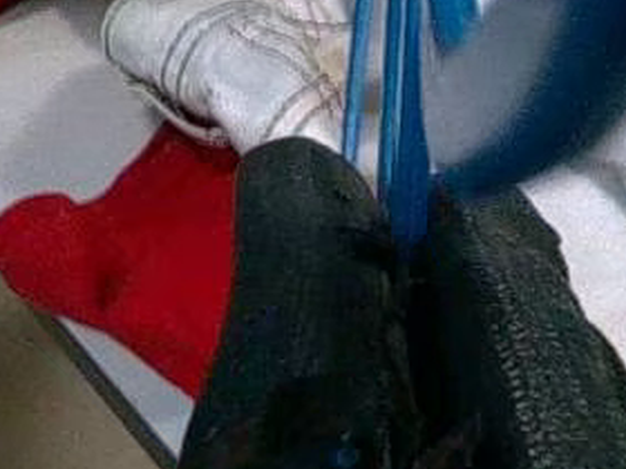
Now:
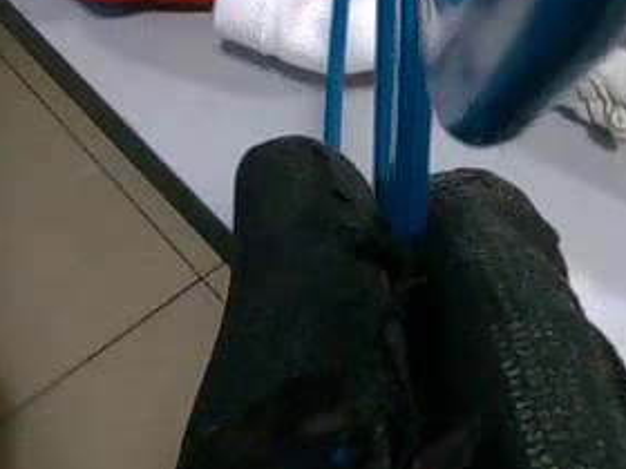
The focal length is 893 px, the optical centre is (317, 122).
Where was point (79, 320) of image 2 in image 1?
out of view
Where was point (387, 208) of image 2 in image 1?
on the gripper
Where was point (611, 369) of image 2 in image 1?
on the gripper
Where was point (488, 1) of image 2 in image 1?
on the gripper
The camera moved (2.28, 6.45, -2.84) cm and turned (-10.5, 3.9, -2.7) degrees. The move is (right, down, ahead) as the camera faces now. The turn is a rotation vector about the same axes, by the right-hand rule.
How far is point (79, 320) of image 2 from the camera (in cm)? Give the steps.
In image 1: out of view, so can't triangulate
Depth by eye ≈ 99.2 cm
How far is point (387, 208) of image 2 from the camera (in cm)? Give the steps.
In image 1: it moves with the camera, so can't triangulate
Depth by eye ≈ 8.8 cm
